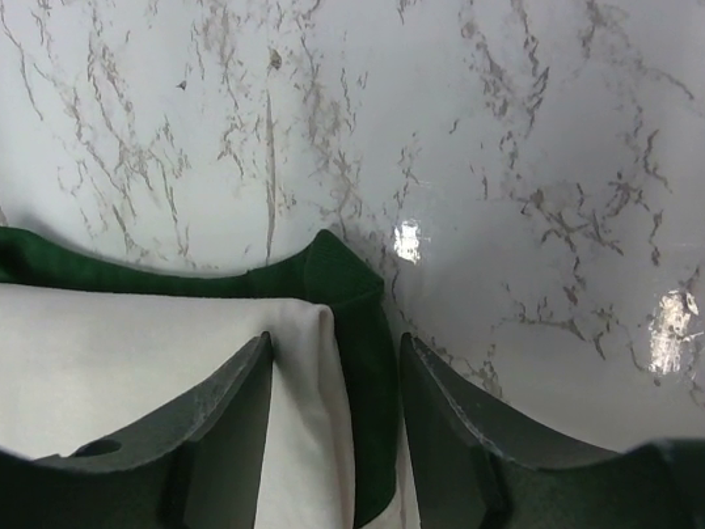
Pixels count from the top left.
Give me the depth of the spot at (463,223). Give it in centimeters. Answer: Its depth is about 13.9 centimeters.
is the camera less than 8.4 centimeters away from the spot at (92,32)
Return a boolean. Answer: False
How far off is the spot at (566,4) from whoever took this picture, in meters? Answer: Maybe 0.120 meters.
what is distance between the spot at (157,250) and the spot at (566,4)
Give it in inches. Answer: It comes to 5.9 inches.
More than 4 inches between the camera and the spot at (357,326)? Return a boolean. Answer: True
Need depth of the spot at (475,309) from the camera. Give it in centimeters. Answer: That's 14.2 centimeters.
